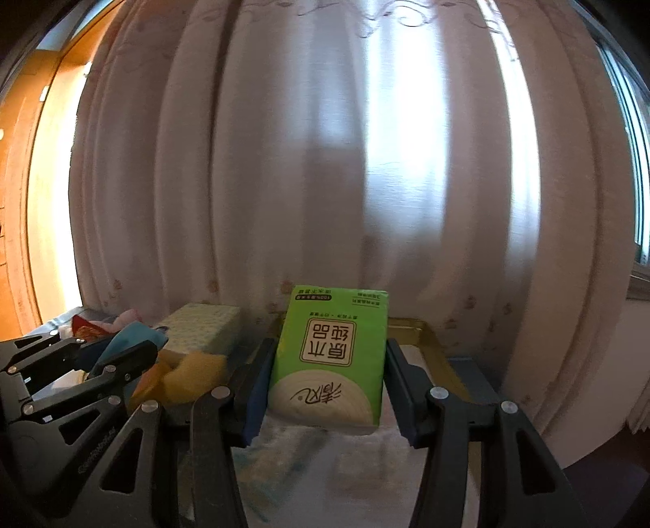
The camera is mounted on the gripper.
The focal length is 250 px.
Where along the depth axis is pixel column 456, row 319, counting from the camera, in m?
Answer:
0.292m
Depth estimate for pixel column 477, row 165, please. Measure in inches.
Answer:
8.7in
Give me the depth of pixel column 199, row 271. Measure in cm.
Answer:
31.8cm
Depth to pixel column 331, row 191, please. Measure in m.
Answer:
0.264m
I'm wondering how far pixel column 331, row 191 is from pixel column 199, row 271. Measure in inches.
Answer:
8.3in
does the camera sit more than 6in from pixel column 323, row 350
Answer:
no
